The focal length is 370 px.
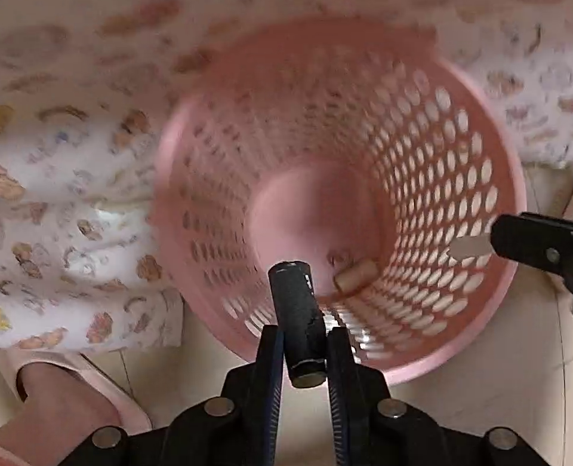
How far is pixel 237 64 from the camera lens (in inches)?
8.94

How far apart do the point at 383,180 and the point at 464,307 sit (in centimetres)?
20.8

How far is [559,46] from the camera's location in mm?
193

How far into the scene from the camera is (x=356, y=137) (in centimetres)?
36.5

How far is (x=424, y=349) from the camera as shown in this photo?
0.207 meters

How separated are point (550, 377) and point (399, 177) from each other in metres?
0.375

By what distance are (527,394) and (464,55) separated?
0.445m

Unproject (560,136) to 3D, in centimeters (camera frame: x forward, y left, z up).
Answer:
(30.5, -29.3, 10.7)

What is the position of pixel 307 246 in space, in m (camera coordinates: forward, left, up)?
(0.414, -0.024, -0.015)

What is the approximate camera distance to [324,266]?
412 millimetres

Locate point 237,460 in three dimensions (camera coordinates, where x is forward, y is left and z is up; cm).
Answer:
(6.4, 1.0, -4.6)

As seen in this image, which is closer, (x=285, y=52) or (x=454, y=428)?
(x=285, y=52)

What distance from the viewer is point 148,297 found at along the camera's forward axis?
1.096 ft

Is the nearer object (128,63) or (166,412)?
(128,63)

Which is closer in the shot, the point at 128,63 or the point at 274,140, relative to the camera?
the point at 128,63

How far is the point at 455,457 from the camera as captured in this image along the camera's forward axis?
62mm

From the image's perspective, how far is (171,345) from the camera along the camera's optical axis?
39.8cm

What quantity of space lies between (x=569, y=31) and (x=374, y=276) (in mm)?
314

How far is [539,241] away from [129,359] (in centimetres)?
43.9

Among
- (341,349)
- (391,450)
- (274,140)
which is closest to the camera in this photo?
(391,450)

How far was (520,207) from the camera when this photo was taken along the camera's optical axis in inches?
8.10

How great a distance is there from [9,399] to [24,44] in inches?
19.73

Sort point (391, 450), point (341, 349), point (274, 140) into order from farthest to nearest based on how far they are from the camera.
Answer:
point (274, 140) > point (341, 349) > point (391, 450)
